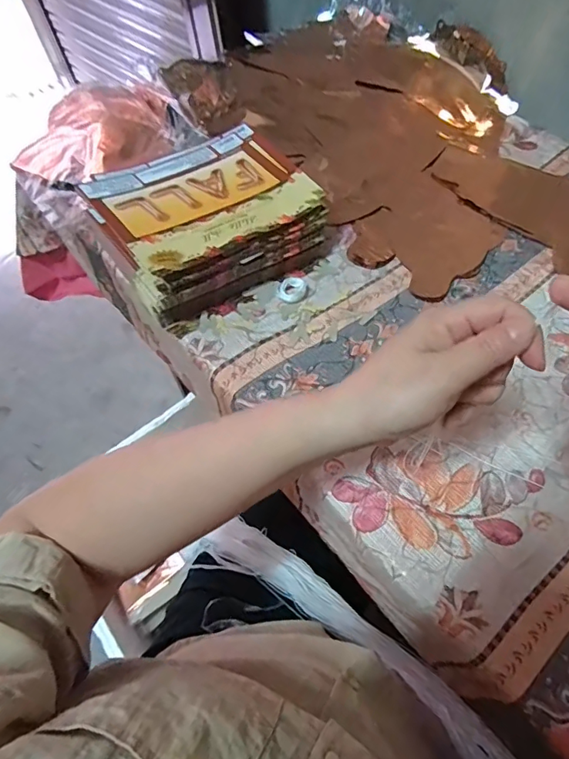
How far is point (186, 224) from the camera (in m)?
0.480
